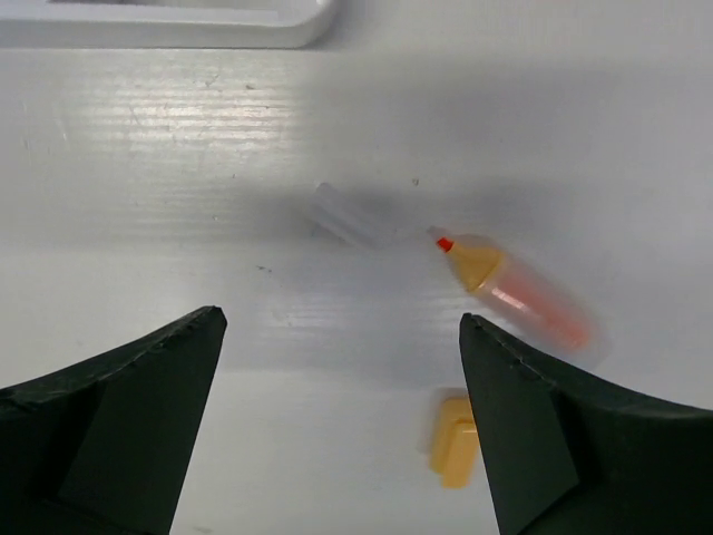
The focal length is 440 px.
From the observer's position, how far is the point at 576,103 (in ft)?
0.602

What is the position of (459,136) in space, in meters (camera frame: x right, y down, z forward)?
(0.044, -0.057, 0.185)

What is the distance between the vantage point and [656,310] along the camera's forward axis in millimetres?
220

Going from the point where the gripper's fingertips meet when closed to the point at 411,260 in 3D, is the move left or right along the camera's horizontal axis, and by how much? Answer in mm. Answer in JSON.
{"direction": "right", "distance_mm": 31}

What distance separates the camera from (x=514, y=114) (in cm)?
18.3

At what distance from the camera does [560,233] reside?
202mm

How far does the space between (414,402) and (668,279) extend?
0.462 feet

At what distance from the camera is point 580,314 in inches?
8.53

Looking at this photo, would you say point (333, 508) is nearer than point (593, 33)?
No

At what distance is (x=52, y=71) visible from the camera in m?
0.166

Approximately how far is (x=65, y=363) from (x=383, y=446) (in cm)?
16.4

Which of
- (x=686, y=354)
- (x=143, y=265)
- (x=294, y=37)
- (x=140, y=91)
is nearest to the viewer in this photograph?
(x=294, y=37)

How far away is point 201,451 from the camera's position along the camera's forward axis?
9.01 inches

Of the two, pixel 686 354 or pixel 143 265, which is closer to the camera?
pixel 143 265

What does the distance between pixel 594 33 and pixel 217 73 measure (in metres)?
0.152

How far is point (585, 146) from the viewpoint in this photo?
19.0 centimetres

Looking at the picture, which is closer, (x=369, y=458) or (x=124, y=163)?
(x=124, y=163)

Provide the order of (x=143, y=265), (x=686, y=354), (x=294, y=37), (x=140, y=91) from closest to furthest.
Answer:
1. (x=294, y=37)
2. (x=140, y=91)
3. (x=143, y=265)
4. (x=686, y=354)

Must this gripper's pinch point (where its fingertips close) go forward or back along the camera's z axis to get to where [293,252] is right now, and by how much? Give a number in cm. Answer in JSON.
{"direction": "forward", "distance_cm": 4.7}

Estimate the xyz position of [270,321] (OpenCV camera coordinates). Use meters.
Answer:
(-0.041, 0.024, 0.207)

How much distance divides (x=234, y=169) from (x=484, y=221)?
0.111 meters

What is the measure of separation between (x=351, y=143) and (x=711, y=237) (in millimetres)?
179

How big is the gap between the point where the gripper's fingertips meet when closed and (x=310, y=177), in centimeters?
6.9

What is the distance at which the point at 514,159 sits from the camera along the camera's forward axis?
189 mm

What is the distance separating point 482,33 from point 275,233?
11.7 cm

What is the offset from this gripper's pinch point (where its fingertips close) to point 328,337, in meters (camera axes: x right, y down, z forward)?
(-0.008, 0.015, 0.062)

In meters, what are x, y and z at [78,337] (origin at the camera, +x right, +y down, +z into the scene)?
(-0.130, 0.031, 0.203)
